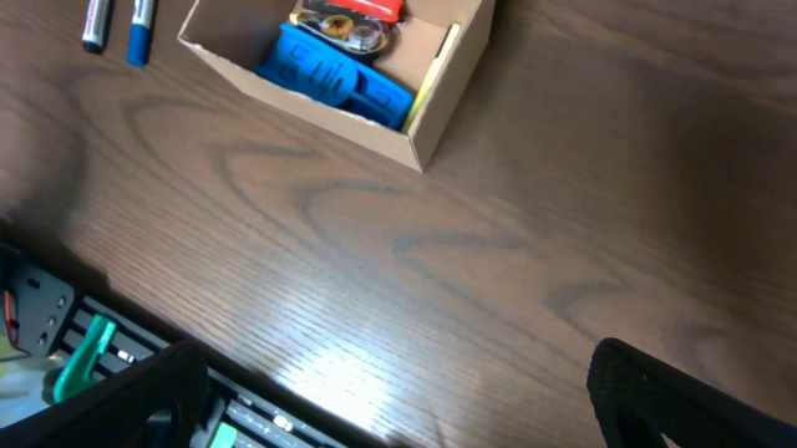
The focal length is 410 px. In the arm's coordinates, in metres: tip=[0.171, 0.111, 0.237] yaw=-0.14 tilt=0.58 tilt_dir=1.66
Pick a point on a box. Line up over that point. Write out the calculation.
Box: at (231, 26)
Spot straight below the gripper: (438, 304)
Error right in the image ≈ -0.167 m
Error up in the image ≈ 0.226 m
Image right, in the arm's axes = (cos(yaw), sin(yaw)) = (cos(-0.14), sin(-0.14)) = (0.990, -0.140)
Image up, in the arm's axes = (-sin(yaw), cos(yaw)) = (0.140, 0.990)
Move = error right · image right + error up · image up = -0.167 · (0.990, -0.140) + 0.226 · (0.140, 0.990) = (-0.134, 0.247) m
New position = tip + move = (0.171, 0.111) + (-0.134, 0.247) = (0.037, 0.358) m
Length of the move = √((-0.134)² + 0.247²) = 0.281 m
Lined up before moving (within 0.02 m)? 0.281 ≥ 0.02, so no
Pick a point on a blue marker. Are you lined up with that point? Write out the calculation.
Blue marker: at (142, 42)
Spot straight below the gripper: (438, 304)
Error right in the image ≈ -0.290 m
Error up in the image ≈ 0.249 m
Image right, in the arm's axes = (cos(yaw), sin(yaw)) = (cos(-0.14), sin(-0.14)) = (0.990, -0.140)
Image up, in the arm's axes = (-sin(yaw), cos(yaw)) = (0.140, 0.990)
Move = error right · image right + error up · image up = -0.290 · (0.990, -0.140) + 0.249 · (0.140, 0.990) = (-0.252, 0.287) m
New position = tip + move = (0.171, 0.111) + (-0.252, 0.287) = (-0.081, 0.398) m
Length of the move = √((-0.252)² + 0.287²) = 0.382 m
Lined up (within 0.02 m)? 0.382 ≥ 0.02, so no
